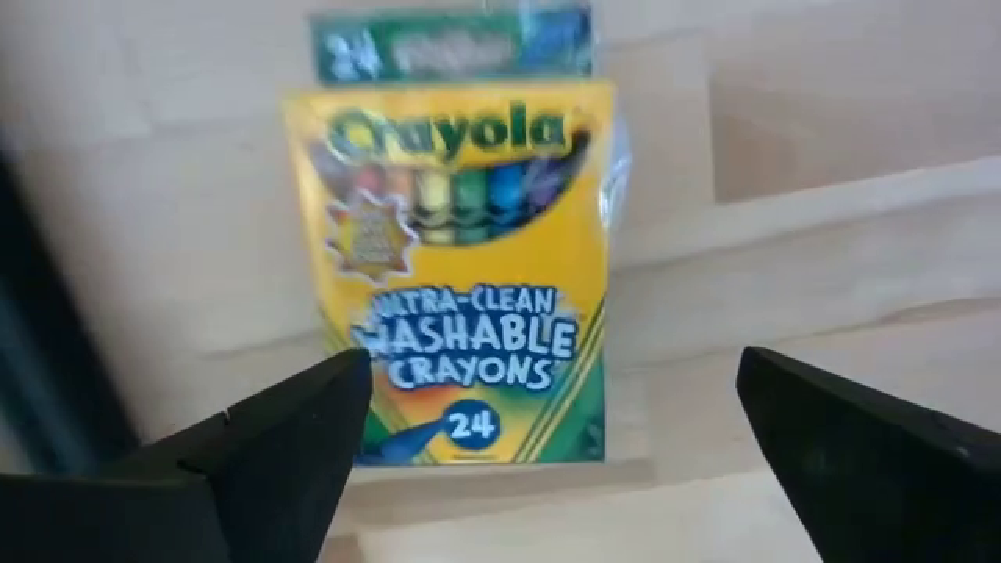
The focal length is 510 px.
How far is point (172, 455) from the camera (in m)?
0.06
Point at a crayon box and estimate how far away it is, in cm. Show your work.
Location: (462, 268)
Edge pixels: (311, 248), (609, 229)
Size in the image = √((609 - 311)² + (248 - 229)²) = 299 px
Real size ≈ 6.9 cm
Distance from the camera = focal length · real size / size in the image = 510 · 6.9 / 299 = 11.8 cm
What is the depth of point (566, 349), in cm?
12.3
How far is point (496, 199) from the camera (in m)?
0.11
